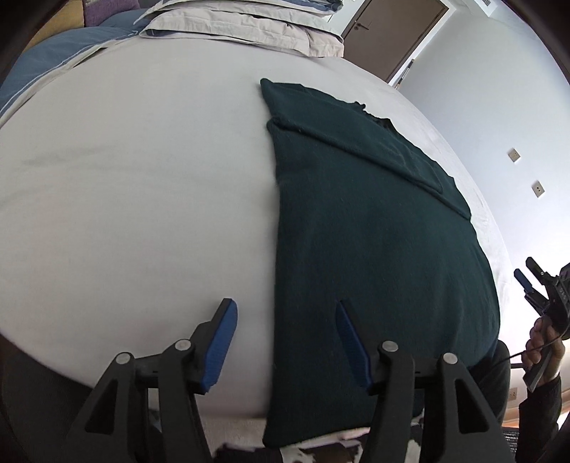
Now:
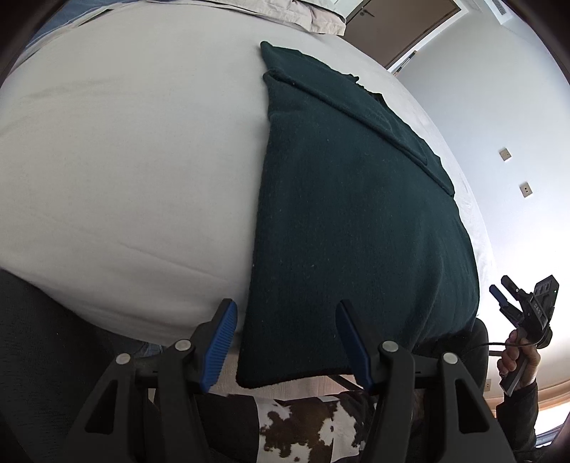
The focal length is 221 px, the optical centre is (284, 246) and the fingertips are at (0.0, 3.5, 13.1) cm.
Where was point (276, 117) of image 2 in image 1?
[286, 185]
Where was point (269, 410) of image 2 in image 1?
[294, 459]
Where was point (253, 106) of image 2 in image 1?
[259, 168]
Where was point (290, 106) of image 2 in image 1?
[299, 163]
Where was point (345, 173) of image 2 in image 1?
[361, 235]
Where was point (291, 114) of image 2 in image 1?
[300, 176]
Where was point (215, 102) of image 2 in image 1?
[219, 170]
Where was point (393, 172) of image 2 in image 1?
[410, 217]
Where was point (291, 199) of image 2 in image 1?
[308, 283]
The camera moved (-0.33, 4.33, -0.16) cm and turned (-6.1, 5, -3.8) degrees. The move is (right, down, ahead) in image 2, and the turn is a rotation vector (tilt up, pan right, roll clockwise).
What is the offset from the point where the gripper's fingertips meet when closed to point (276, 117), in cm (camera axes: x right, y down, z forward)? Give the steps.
Match in image 1: (286, 185)
Lens distortion: too large to triangulate
Estimated depth ≈ 17.2 cm
Right of the camera ≈ -0.6 cm
Down from the camera ≈ -11.5 cm
Offset = (right, down, depth) - fingertips = (-0.6, -11.5, 17.2) - (0.0, 3.5, 13.1) = (-0.6, -15.0, 4.1) cm
Between the fingers? no
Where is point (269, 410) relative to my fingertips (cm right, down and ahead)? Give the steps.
Match in image 1: (294, 459)
Lens distortion: too large to triangulate
Estimated depth ≈ 16.4 cm
Right of the camera ≈ -1.4 cm
Down from the camera ≈ 15.4 cm
Offset = (right, down, depth) - fingertips = (-1.4, 15.4, 16.4) - (0.0, 3.5, 13.1) = (-1.4, 11.9, 3.3) cm
Between the fingers? no
